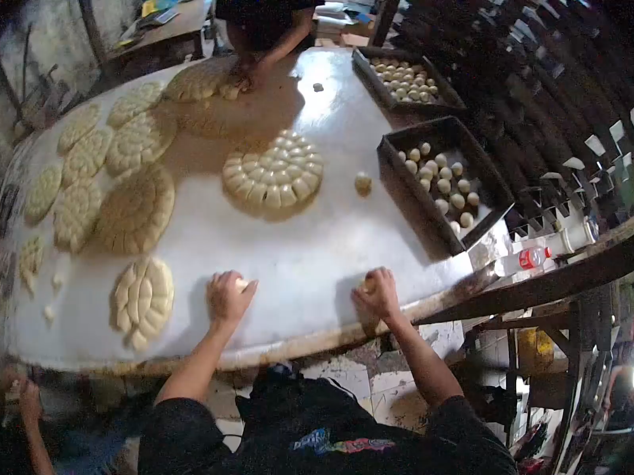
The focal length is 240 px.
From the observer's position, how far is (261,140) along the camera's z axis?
2.079ft

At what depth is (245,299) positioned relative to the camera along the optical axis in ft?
1.620

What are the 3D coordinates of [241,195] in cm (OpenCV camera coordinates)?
(-18.5, -10.4, 57.3)

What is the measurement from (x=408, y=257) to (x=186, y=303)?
1.845 ft

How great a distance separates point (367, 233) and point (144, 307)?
573 millimetres

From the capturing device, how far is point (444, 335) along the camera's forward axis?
1.434 m

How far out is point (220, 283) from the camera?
478mm

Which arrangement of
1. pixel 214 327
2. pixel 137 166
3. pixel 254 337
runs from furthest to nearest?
pixel 137 166 → pixel 254 337 → pixel 214 327

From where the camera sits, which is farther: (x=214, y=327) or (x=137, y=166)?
(x=137, y=166)

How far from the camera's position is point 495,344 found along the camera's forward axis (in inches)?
56.14

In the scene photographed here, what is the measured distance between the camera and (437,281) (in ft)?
1.984

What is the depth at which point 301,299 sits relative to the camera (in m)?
0.525

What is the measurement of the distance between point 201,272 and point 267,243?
0.175 meters

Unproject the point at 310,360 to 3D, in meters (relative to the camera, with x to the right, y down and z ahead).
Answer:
(-0.036, 0.720, 1.299)

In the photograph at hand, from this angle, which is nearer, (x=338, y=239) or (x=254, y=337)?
(x=254, y=337)

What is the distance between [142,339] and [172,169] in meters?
0.454

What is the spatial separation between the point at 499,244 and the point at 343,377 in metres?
1.098

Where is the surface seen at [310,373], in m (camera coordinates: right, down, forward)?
(-0.032, 0.783, 1.247)

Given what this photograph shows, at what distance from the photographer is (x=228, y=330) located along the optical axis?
44.3cm

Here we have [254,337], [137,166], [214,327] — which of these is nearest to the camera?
[214,327]

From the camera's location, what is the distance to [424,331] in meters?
1.453

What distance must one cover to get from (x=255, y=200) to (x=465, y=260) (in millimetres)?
636
